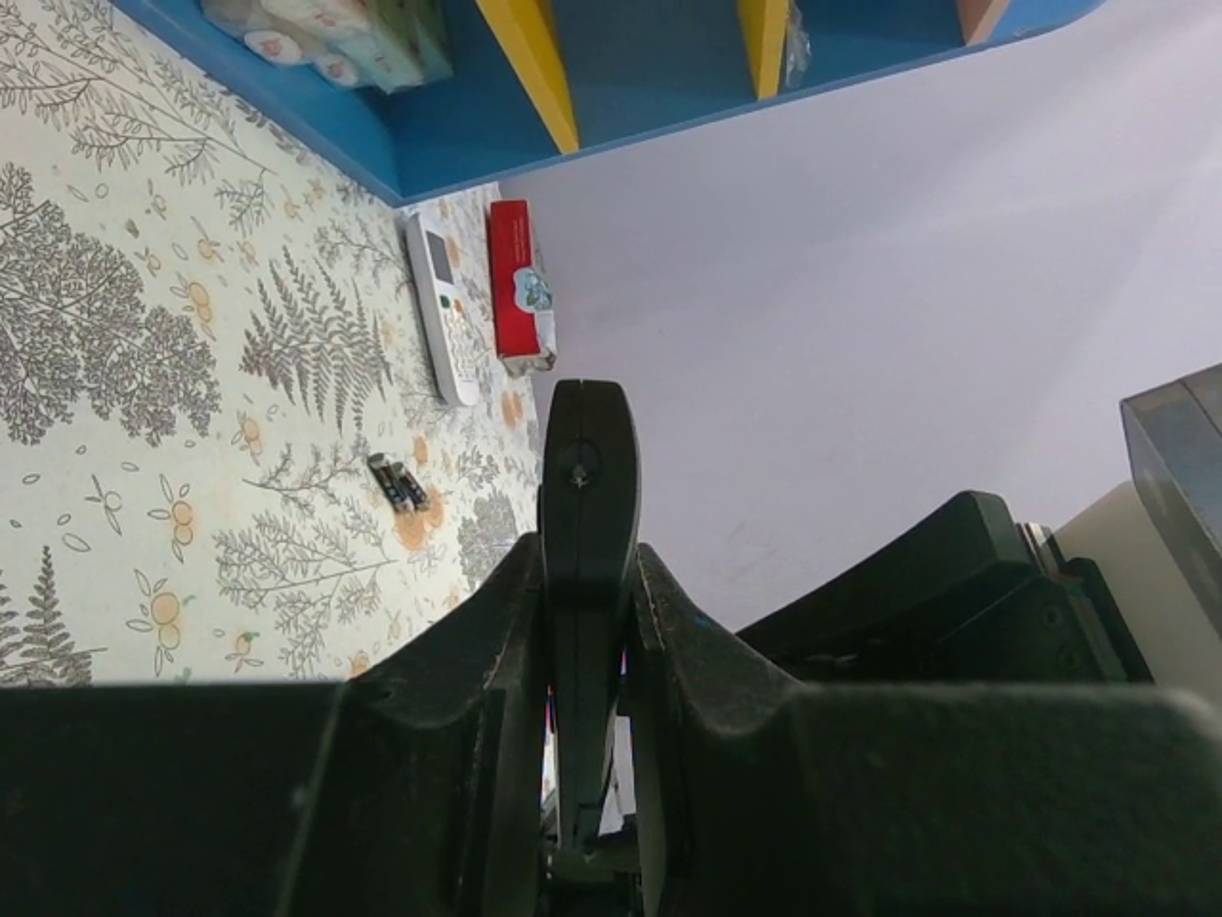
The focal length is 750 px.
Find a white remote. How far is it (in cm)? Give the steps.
Pixel: (455, 344)
Edges: (425, 215), (470, 406)
Span in the image = √((470 − 425)² + (406 − 215)²) = 196 px
Actual span ≈ 14.3 cm
Distance = focal length × actual span / span in the image = 750 × 14.3 / 196 = 54.7 cm
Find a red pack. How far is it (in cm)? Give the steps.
Pixel: (524, 314)
Edges: (514, 202), (529, 371)
Span in the image = √((529 − 514)² + (371 − 202)²) = 170 px
Actual span ≈ 18.2 cm
Distance = focal length × actual span / span in the image = 750 × 18.2 / 170 = 80.3 cm
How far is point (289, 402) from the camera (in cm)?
36.1
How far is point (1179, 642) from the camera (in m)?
0.15
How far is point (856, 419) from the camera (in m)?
0.82
